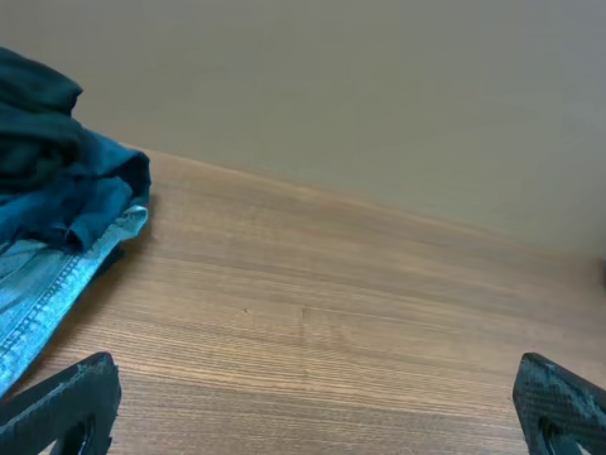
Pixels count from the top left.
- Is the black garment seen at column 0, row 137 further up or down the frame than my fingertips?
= up
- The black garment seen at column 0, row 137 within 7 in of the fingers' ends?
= no
